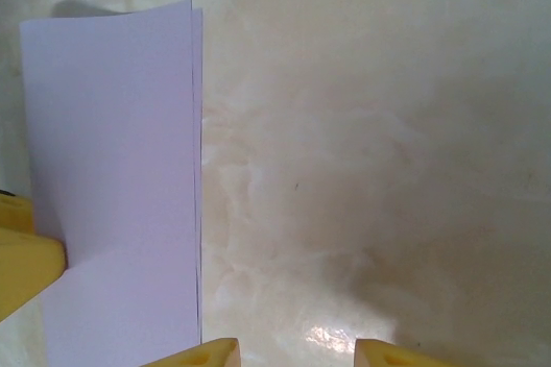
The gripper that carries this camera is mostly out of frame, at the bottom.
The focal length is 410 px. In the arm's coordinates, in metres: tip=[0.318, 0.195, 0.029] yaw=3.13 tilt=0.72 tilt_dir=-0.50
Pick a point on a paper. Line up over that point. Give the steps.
Paper: at (113, 82)
Going straight down, the gripper lands at: (341, 330)
Offset right in the picture ≈ -0.099 m
Offset up in the picture ≈ 0.073 m
Picture right, in the arm's axes = (cos(yaw), sin(yaw)) = (cos(3.13), sin(3.13)) = (-1.000, 0.012)
Picture up, in the arm's axes = (-sin(yaw), cos(yaw)) = (-0.012, -1.000)
Move = offset right * picture right + offset up * picture up = -0.099 * (-1.000, 0.012) + 0.073 * (-0.012, -1.000) = (0.098, -0.074) m
Target = tip + move = (0.318, 0.195) + (0.098, -0.074) = (0.416, 0.121) m
Distance to move = sqrt(0.098^2 + (-0.074)^2) = 0.123 m
Lined up already (within 0.02 m)? 0.123 >= 0.02, so no
